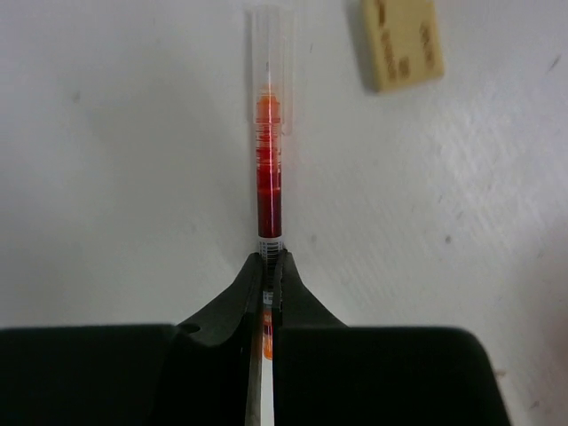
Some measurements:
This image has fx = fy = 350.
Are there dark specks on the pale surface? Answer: Yes, small dark specks are scattered on it.
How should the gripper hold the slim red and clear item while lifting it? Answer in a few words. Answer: Firmly, across its narrow sides.
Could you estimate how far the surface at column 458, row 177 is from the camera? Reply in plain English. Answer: The camera is separated from the surface at column 458, row 177 by 13.5 cm.
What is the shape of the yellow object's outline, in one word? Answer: Rectangular
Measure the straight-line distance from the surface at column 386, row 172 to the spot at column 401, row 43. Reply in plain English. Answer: The distance separating the surface at column 386, row 172 and the spot at column 401, row 43 is roughly 4.6 cm.
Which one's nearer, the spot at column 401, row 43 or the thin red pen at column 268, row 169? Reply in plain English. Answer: Between the thin red pen at column 268, row 169 and the spot at column 401, row 43, the nearer to the camera turns out to be the spot at column 401, row 43.
